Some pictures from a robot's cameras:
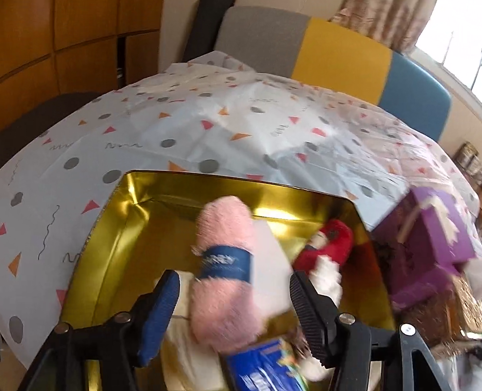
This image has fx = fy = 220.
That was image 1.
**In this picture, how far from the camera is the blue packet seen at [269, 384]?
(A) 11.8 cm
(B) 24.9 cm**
A

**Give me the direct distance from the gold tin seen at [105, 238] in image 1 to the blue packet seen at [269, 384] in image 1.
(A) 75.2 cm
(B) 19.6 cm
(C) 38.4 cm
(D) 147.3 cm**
B

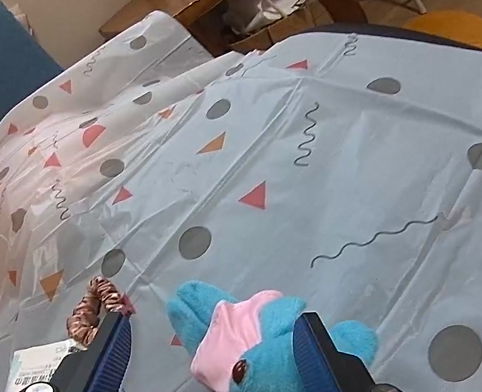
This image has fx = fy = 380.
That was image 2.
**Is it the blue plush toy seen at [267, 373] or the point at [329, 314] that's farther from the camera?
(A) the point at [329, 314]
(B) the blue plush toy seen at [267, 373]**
A

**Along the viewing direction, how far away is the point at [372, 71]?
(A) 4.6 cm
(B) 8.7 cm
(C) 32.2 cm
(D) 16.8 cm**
C

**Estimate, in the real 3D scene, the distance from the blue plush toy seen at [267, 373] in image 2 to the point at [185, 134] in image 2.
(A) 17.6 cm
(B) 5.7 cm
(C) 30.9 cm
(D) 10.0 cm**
C

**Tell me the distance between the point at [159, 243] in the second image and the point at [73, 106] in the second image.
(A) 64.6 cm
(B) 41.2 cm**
B

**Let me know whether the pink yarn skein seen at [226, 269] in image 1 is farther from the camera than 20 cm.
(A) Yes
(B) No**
B

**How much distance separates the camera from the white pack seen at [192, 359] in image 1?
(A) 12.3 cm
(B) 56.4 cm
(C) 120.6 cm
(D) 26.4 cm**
A

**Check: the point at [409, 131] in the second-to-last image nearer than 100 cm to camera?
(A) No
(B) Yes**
B

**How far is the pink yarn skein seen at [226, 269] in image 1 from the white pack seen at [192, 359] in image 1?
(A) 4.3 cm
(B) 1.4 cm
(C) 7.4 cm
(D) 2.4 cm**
C

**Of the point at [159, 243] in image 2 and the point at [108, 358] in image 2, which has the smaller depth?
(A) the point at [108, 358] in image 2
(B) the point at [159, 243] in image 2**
A

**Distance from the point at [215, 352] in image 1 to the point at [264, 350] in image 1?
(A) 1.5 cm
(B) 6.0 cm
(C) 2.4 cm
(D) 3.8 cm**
D

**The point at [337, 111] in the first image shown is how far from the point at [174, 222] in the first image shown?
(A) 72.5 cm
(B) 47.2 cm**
A

